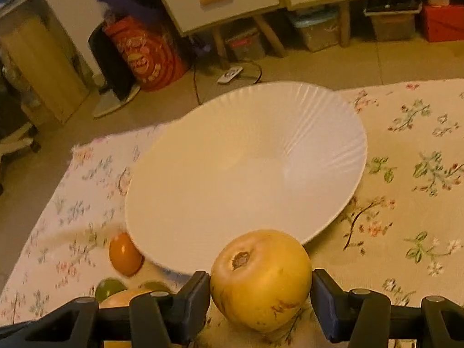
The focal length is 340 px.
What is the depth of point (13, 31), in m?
1.18
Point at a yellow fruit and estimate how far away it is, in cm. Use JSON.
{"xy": [263, 271], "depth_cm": 13.6}
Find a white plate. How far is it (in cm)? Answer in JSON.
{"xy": [271, 155], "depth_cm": 31.2}
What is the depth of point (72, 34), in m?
1.42
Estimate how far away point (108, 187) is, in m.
0.38
